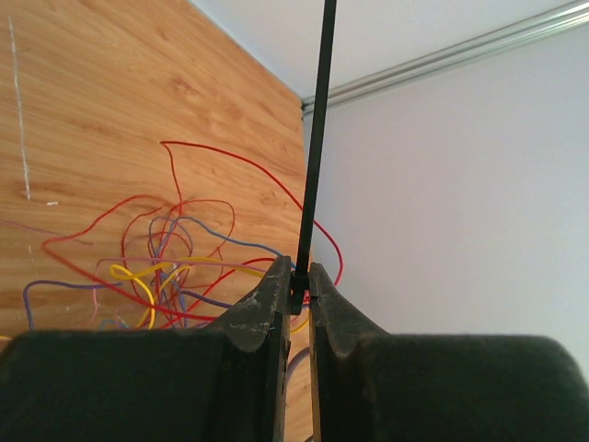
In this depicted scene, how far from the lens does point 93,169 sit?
1.215ft

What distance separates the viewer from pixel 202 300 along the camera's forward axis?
47.3cm

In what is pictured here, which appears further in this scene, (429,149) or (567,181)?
(429,149)

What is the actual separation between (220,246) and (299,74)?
469 millimetres

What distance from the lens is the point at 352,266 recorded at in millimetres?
808

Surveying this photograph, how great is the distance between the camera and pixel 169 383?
0.104 feet

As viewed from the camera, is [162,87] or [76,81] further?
[162,87]

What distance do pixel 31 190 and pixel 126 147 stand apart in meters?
0.116

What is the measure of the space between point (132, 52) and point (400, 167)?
0.557 metres

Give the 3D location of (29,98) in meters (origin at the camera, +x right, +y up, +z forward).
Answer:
(-0.249, 0.115, 0.327)

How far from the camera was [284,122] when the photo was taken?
29.92 inches

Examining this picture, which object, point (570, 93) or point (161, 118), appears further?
point (570, 93)

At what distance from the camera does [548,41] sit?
26.63 inches

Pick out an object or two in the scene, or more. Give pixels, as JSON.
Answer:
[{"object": "zip tie", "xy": [314, 147]}]

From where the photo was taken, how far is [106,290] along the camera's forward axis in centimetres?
36.2

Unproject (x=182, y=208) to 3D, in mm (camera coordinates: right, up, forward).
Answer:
(-154, 21, 471)

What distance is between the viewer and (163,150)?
0.458 metres

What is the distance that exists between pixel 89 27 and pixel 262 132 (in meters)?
0.330
